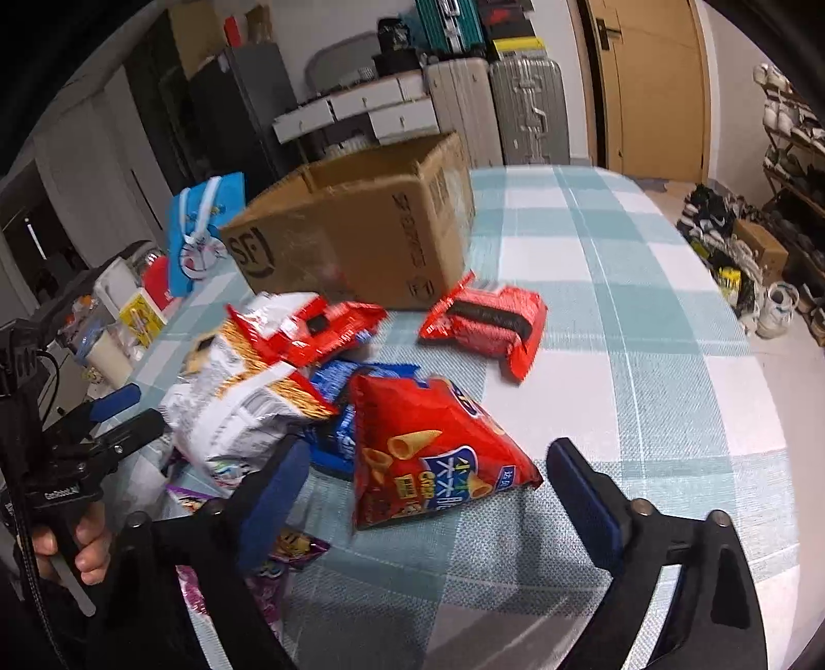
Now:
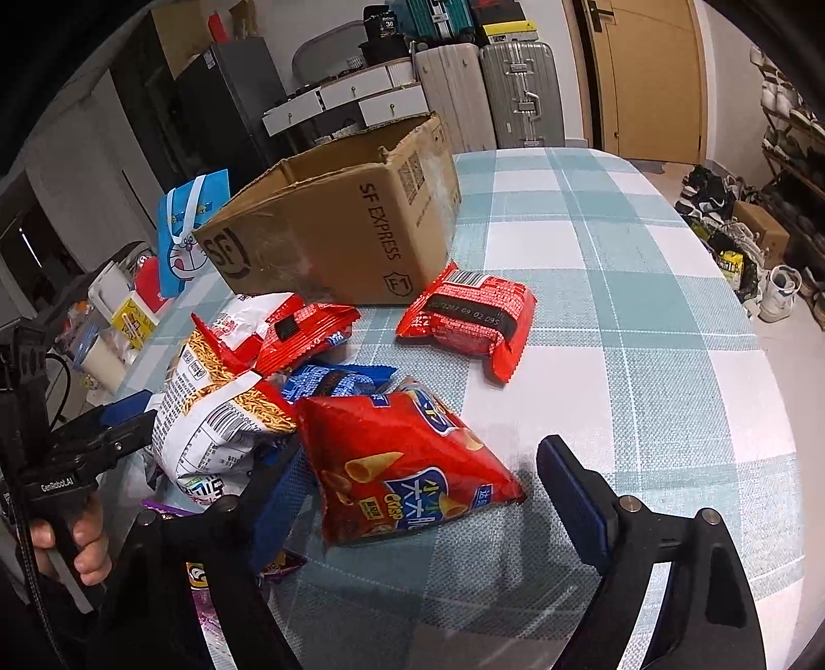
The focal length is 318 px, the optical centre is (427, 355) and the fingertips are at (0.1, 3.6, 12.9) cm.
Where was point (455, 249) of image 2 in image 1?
[470, 260]
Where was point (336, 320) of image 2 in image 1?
[365, 319]
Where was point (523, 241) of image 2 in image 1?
[532, 255]
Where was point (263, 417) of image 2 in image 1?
[299, 404]
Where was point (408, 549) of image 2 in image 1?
[432, 530]
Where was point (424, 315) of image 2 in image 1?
[446, 318]
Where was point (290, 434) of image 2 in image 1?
[324, 421]
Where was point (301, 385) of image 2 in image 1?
[329, 378]
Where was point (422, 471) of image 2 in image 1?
[456, 450]
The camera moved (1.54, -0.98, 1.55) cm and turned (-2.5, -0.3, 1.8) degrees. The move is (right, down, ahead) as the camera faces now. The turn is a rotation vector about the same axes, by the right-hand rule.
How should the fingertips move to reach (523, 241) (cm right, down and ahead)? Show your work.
Same point in image 1: (532, 255)
Lens distortion: too large to triangulate
Depth by eye ≈ 26.8 cm
Right of the camera ≈ 8.8 cm
Down from the camera ≈ -10.4 cm
Offset = (right, down, depth) - fingertips = (8.8, -10.4, 26.8) - (0.1, 3.6, 12.9) = (8.7, -14.0, 13.9) cm
If I closed now, would that point be between the fingertips? no
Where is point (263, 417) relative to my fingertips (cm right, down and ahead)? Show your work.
Same point in image 1: (299, 404)
Lens distortion: too large to triangulate
Depth by eye ≈ 13.8 cm
Right of the camera ≈ -8.0 cm
Down from the camera ≈ 3.1 cm
Offset = (right, down, depth) - fingertips = (-8.0, 3.1, 13.8) - (0.1, 3.6, 12.9) = (-8.1, -0.5, 0.9) cm
If I closed now, would that point be between the fingertips? no
